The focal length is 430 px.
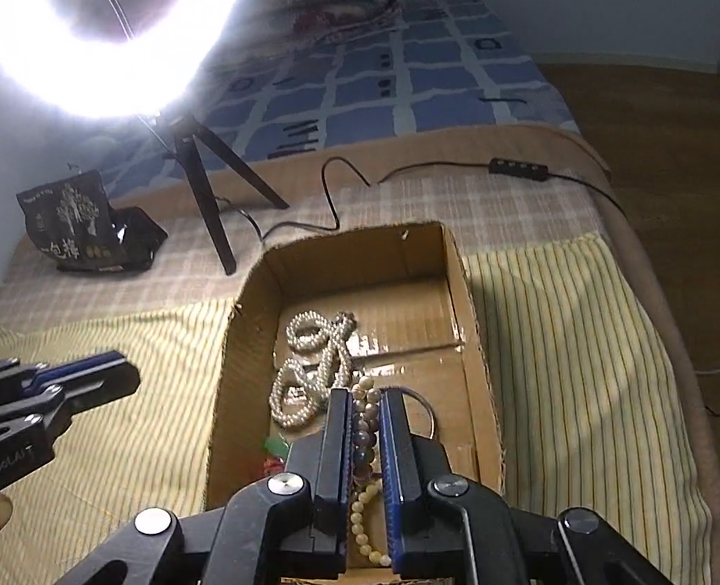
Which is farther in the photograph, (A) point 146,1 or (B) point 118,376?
(A) point 146,1

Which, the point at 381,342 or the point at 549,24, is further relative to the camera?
the point at 549,24

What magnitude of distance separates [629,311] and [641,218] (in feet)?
2.294

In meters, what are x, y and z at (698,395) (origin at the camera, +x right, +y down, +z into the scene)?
(0.278, 0.085, 0.261)

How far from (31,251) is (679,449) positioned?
3.169ft

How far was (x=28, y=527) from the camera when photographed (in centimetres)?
29.1

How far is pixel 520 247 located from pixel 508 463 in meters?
0.204

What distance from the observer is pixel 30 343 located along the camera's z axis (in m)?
0.461

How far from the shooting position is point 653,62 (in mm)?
1279

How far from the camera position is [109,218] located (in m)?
0.444

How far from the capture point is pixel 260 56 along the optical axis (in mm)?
1017

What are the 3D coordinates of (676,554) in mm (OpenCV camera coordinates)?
(209, 174, 183)

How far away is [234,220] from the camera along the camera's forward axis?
52.6 cm

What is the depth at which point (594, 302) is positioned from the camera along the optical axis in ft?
1.045

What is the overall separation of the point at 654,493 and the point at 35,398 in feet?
1.188

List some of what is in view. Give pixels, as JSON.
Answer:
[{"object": "bead necklace", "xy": [365, 432]}]

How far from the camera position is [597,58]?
134.0cm

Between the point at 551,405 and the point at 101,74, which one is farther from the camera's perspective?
the point at 101,74
